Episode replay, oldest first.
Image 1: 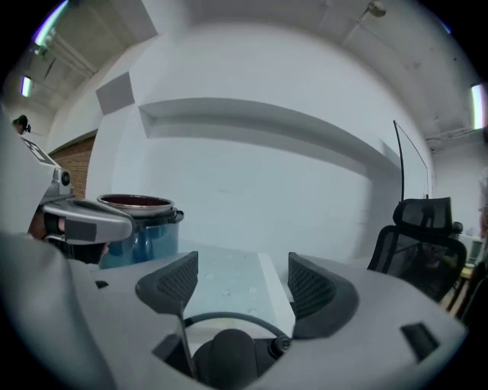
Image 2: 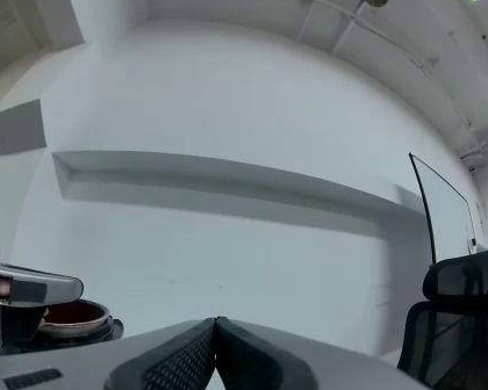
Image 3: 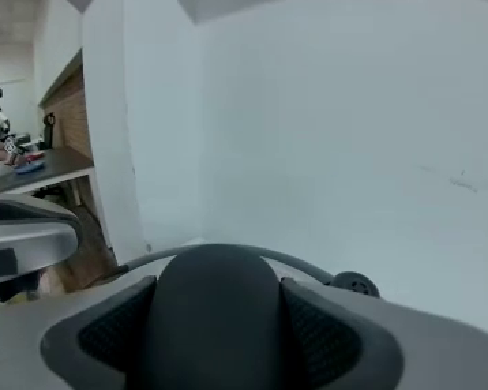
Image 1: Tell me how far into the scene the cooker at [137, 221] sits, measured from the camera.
17.0 centimeters
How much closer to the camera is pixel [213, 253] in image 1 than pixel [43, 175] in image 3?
48.7 centimeters
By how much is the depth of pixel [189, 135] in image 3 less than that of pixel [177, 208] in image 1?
7.8 centimeters
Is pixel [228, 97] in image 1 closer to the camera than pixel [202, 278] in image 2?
yes
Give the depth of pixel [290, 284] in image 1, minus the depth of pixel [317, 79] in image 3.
-24.4 centimeters
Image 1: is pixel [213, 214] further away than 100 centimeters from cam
no
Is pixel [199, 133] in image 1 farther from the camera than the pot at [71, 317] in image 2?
yes
